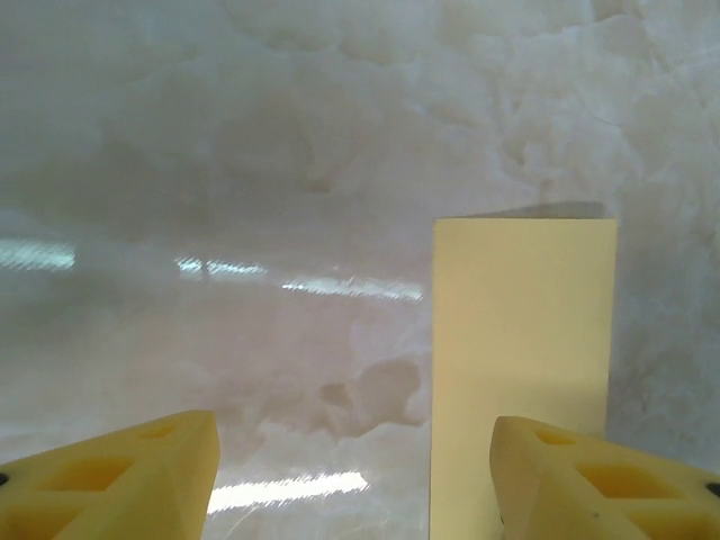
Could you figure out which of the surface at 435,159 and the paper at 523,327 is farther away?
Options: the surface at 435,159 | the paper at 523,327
the paper at 523,327
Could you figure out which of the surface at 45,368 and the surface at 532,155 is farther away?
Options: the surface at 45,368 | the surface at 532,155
the surface at 532,155
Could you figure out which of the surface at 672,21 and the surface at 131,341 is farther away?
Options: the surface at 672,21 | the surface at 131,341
the surface at 672,21
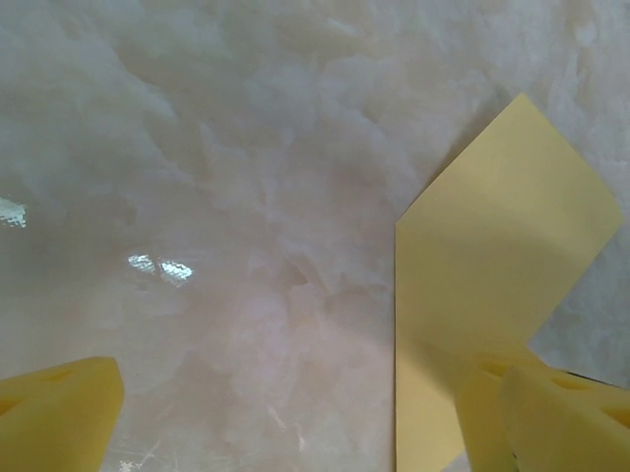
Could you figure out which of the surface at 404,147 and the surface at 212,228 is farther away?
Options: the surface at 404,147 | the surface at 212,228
the surface at 404,147
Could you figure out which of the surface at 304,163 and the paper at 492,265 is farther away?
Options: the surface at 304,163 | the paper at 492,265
the paper at 492,265
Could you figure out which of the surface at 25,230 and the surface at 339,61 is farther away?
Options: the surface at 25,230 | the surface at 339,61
the surface at 339,61
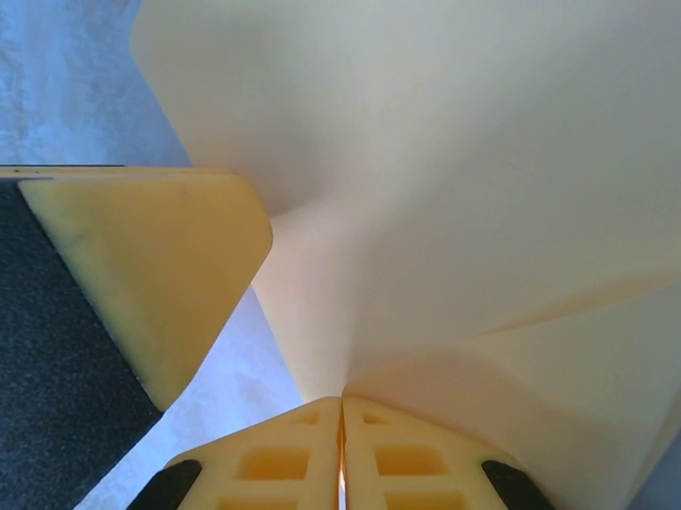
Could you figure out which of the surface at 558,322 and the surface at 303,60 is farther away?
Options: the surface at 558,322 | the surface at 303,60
the surface at 303,60
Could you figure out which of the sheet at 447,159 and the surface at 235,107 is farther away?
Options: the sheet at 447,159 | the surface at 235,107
the surface at 235,107
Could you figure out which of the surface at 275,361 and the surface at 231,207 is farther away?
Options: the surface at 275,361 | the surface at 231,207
the surface at 275,361
